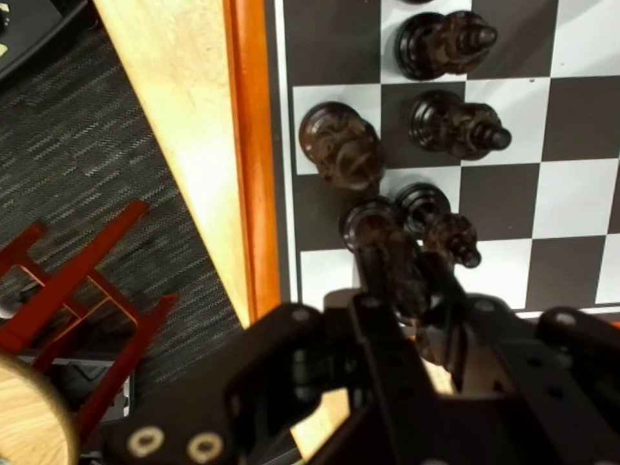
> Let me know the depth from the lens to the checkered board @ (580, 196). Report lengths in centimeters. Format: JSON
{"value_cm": 23.6}
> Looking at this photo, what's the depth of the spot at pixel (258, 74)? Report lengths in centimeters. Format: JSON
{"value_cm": 21.5}
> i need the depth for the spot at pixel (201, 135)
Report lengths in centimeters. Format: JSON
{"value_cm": 23.8}
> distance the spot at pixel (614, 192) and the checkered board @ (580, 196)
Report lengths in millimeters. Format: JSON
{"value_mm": 18}
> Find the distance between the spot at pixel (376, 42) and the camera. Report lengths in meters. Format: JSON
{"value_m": 0.209}
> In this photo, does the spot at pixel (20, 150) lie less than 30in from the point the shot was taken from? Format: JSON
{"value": false}
